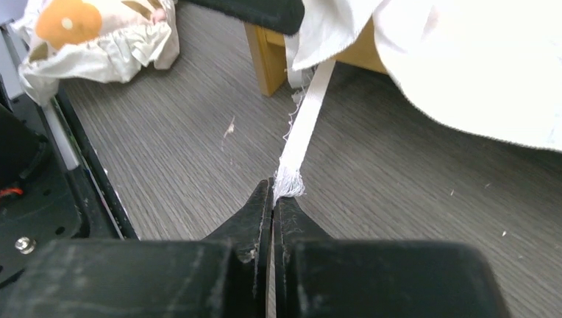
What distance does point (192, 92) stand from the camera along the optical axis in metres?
0.295

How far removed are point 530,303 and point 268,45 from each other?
0.751 feet

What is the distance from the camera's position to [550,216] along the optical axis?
186 mm

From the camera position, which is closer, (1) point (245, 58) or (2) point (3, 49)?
(1) point (245, 58)

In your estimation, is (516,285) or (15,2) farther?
(15,2)

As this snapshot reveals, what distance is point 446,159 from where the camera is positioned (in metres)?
0.218

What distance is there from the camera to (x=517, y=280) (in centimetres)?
16.8

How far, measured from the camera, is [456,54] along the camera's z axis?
15.0 cm

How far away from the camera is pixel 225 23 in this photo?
0.360m

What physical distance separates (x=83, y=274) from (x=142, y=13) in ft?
1.068

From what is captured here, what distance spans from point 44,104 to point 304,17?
0.289 m

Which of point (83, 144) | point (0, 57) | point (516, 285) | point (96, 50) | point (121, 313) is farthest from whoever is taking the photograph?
point (0, 57)

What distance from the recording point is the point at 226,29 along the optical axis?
13.89 inches

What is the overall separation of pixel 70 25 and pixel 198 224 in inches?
9.38

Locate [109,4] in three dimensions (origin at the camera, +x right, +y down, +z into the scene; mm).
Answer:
(-162, -146, 295)

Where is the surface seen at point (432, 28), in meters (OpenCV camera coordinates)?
(0.073, -0.063, 0.152)

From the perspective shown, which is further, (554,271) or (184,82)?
(184,82)

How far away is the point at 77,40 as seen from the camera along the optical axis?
11.86 inches

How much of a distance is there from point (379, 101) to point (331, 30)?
0.403ft

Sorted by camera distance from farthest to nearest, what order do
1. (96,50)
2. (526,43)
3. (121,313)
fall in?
(96,50) → (526,43) → (121,313)

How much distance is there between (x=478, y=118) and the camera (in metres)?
0.152

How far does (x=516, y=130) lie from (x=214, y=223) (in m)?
0.175

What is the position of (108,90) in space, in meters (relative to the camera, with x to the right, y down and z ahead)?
(-0.172, -0.068, 0.314)
